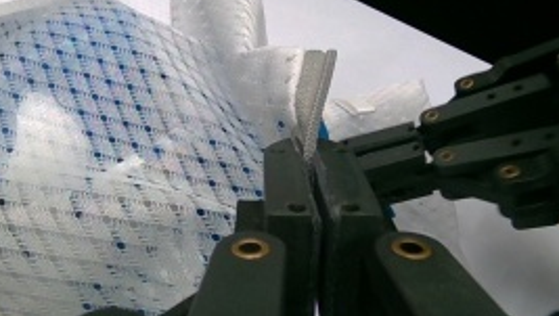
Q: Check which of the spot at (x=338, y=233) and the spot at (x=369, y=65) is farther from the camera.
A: Comparing the spot at (x=338, y=233) with the spot at (x=369, y=65), the object at greater depth is the spot at (x=369, y=65).
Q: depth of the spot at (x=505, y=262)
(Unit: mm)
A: The estimated depth of the spot at (x=505, y=262) from the camera is 237 mm.
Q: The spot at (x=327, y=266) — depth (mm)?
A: The range from the camera to the spot at (x=327, y=266) is 81 mm.
